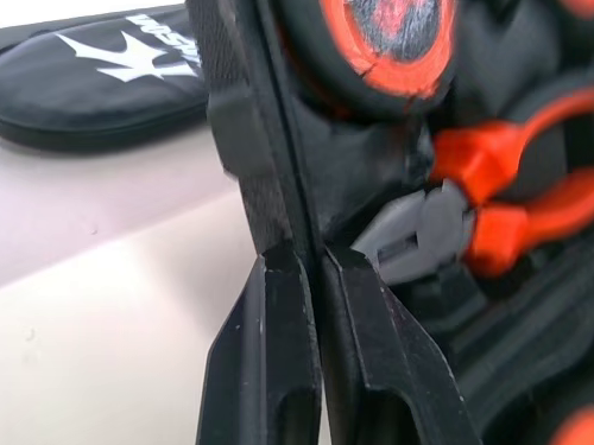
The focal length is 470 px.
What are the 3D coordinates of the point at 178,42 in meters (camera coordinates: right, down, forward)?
(-0.111, -0.170, 0.433)

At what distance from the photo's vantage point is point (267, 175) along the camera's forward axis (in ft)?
0.306

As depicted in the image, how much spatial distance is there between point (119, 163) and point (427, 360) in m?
0.313

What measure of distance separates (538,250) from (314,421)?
11.5 cm

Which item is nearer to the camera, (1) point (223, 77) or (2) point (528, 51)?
(1) point (223, 77)

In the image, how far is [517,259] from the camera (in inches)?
5.72

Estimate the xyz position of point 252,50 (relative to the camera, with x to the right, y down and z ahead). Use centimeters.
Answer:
(-0.8, -3.2, 8.7)

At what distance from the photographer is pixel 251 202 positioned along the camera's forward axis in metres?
0.103

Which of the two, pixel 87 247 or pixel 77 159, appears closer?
pixel 87 247

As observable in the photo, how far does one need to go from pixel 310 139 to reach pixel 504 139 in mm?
62

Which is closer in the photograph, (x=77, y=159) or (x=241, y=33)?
(x=241, y=33)

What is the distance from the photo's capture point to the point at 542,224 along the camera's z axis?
14.4 cm

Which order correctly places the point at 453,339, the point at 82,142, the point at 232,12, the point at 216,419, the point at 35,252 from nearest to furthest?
the point at 216,419 < the point at 232,12 < the point at 453,339 < the point at 35,252 < the point at 82,142

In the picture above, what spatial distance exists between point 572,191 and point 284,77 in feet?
0.370

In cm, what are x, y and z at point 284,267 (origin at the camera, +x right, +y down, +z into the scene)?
(-0.2, 0.8, 8.2)

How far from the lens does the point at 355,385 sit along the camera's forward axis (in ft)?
0.203

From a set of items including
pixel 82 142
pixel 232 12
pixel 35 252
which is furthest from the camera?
pixel 82 142

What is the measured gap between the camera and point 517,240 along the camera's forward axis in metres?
0.138

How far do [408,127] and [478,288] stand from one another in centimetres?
5.2

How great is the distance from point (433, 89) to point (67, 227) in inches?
8.70

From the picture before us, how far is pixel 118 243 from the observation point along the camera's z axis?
24.3 cm

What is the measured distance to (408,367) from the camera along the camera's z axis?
2.54 inches

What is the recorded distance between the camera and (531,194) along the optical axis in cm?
15.3
